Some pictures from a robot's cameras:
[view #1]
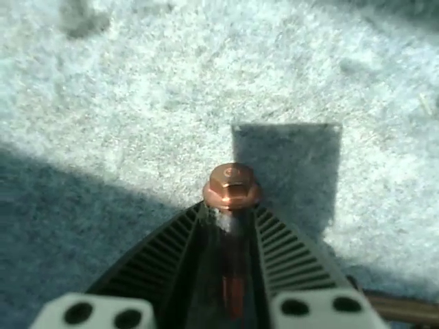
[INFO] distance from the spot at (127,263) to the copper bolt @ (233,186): 0.04 meters
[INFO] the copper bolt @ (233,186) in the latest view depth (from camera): 0.10 meters
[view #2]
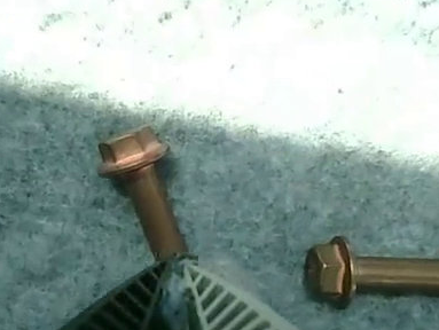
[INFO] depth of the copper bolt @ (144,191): 0.14 meters
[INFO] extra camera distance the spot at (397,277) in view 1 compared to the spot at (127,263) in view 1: 0.04 meters
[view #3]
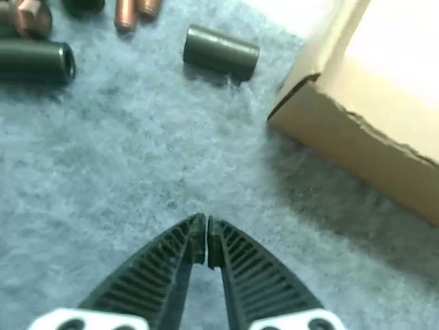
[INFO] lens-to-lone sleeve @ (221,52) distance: 0.14 meters
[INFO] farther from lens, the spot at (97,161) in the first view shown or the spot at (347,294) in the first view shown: the spot at (97,161) in the first view shown
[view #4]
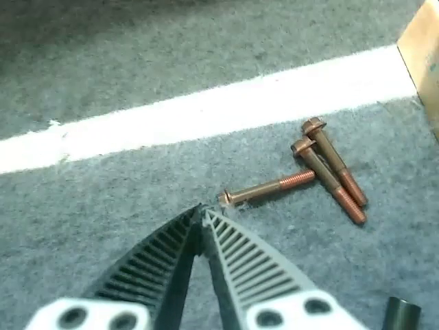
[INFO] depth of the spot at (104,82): 0.28 meters
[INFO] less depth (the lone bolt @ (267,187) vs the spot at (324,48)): the lone bolt @ (267,187)
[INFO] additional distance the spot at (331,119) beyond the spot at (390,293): 0.05 meters
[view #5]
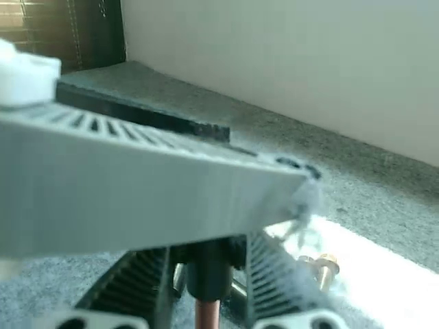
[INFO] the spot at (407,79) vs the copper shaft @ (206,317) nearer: the copper shaft @ (206,317)
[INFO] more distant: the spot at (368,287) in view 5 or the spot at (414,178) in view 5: the spot at (414,178) in view 5
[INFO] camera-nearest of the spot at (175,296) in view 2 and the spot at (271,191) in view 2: the spot at (175,296) in view 2
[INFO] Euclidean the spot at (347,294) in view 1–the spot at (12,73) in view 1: 0.12 meters
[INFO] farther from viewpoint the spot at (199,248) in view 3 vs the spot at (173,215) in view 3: the spot at (173,215) in view 3
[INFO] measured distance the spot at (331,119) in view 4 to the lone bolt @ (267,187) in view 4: 0.08 meters
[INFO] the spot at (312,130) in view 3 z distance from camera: 0.13 meters
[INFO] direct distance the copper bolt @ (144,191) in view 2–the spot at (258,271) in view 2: 0.04 meters
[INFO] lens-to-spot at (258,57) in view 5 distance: 0.52 meters
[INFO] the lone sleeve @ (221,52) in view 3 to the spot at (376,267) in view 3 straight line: 0.13 meters
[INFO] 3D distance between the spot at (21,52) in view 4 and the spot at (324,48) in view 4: 0.29 meters
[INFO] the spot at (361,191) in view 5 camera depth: 0.36 meters
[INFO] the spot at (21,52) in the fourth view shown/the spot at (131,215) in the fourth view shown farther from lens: the spot at (21,52) in the fourth view shown
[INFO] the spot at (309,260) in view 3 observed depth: 0.15 meters
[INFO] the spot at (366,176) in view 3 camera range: 0.15 meters
